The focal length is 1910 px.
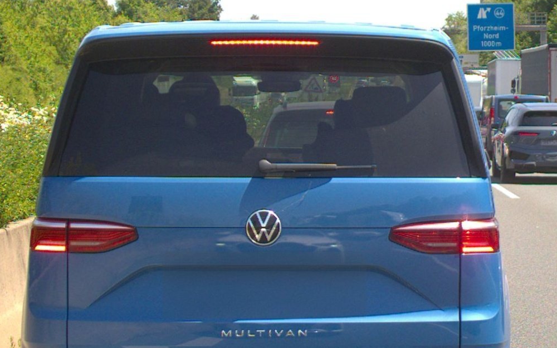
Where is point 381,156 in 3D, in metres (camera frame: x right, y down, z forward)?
(0.38, -0.06, 7.11)

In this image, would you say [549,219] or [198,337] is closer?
[198,337]

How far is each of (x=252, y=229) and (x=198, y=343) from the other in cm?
47

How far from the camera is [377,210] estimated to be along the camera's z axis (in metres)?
6.93

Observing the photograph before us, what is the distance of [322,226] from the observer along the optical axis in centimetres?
699

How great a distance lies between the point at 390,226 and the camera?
6963 mm

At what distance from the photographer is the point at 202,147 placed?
7082 mm

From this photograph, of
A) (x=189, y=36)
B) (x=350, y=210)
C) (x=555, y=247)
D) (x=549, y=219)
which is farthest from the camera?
(x=549, y=219)

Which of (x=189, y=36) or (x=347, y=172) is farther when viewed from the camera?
(x=189, y=36)

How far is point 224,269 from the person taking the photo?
22.8ft

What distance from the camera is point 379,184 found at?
277 inches

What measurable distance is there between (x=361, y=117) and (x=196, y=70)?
0.64m

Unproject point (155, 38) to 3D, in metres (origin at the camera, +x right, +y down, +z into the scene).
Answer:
(-0.47, -0.52, 7.32)

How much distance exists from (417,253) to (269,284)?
56cm

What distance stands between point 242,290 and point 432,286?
0.70 m

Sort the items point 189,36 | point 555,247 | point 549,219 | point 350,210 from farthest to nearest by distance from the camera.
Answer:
point 549,219 → point 555,247 → point 189,36 → point 350,210

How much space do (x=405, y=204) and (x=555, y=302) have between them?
886 centimetres

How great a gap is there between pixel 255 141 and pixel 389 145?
499 millimetres

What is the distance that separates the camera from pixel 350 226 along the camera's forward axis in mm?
6949

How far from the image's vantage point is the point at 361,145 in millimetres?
7091

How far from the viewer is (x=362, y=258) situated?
22.7 feet

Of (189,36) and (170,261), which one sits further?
(189,36)

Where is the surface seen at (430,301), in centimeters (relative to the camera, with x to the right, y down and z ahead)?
(56, 46, 698)
